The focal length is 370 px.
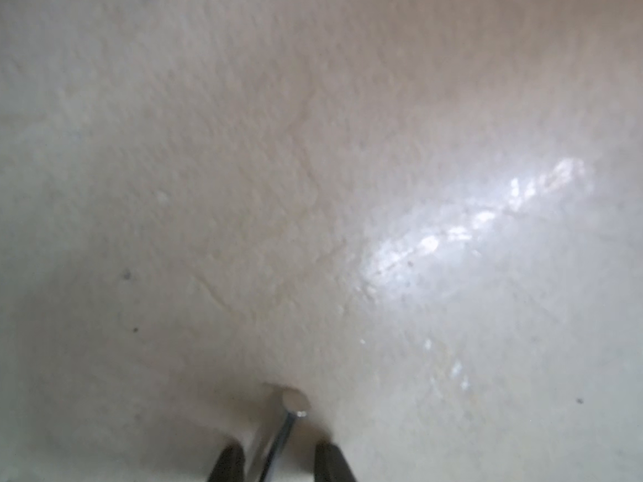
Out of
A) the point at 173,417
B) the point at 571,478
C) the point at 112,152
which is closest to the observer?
the point at 112,152

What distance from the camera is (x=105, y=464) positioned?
85 millimetres

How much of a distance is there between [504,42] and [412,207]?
28mm

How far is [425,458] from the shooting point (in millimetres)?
97

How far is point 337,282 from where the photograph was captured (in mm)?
75

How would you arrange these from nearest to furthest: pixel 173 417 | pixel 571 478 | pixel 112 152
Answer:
pixel 112 152, pixel 173 417, pixel 571 478

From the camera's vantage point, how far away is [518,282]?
81 mm

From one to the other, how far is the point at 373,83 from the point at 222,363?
0.196 feet

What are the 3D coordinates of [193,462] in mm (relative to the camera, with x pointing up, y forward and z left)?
(-52, 88, 32)

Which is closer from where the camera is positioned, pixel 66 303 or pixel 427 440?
pixel 66 303

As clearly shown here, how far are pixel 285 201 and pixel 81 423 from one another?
6.8 centimetres

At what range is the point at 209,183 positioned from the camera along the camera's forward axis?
65 mm

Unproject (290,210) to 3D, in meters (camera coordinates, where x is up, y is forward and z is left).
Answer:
(0.005, 0.068, 0.006)

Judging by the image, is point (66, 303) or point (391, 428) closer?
point (66, 303)

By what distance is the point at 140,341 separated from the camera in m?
0.074

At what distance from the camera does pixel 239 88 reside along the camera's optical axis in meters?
0.060

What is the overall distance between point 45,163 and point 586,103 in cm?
9.3

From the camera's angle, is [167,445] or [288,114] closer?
[288,114]

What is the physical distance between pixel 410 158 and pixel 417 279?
0.023 m

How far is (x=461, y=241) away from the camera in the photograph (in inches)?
2.97

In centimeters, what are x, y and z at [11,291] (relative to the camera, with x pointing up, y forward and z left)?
(-0.9, 6.7, 6.1)

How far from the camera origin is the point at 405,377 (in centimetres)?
8.6

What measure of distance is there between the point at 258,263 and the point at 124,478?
0.066 m
